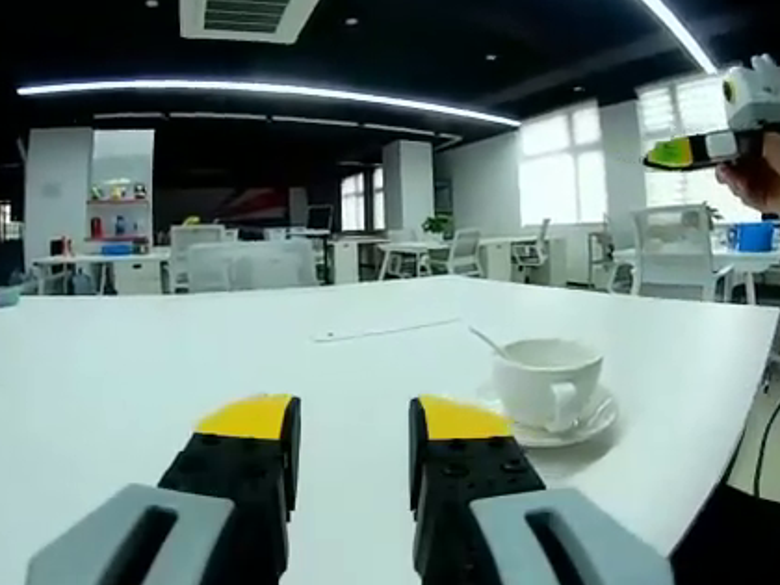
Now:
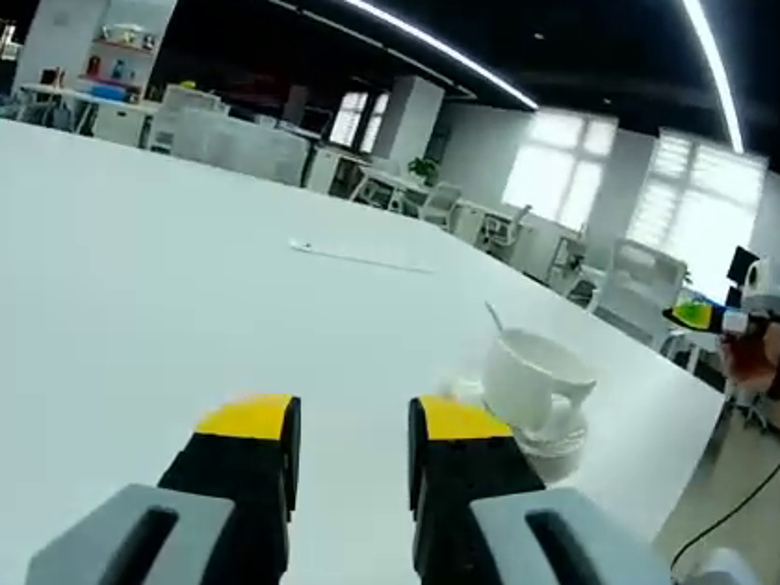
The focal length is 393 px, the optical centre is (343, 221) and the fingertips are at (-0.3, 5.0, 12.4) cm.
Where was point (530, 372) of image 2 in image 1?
[530, 374]
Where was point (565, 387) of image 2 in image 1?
[567, 375]
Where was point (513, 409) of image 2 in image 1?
[528, 411]
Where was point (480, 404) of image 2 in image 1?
[498, 418]
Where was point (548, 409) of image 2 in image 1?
[554, 401]
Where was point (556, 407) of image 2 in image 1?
[560, 397]
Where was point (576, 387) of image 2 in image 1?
[580, 370]
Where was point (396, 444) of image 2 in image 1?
[399, 454]
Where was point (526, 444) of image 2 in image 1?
[546, 437]
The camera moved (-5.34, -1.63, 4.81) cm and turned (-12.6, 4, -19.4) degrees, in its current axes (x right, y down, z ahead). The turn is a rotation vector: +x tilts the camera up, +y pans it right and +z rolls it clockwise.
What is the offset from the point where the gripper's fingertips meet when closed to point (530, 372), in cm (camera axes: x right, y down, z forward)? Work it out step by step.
In image 1: (530, 374)
Lens distortion: too large to triangulate
Estimated depth ≈ 25.6 cm
Right of the camera ≈ 14.1 cm
Down from the camera ≈ 11.3 cm
Offset = (right, down, depth) − fingertips = (14.1, 11.3, 25.6) − (-0.3, 5.0, 12.4) = (14.4, 6.3, 13.2) cm
Would the fingertips close on that exact spot? no
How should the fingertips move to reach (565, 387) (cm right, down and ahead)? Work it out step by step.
In image 1: (567, 375)
Lens distortion: too large to triangulate
Estimated depth ≈ 23.8 cm
Right of the camera ≈ 16.4 cm
Down from the camera ≈ 12.2 cm
Offset = (right, down, depth) − fingertips = (16.4, 12.2, 23.8) − (-0.3, 5.0, 12.4) = (16.7, 7.2, 11.4) cm
Would the fingertips close on that exact spot? no
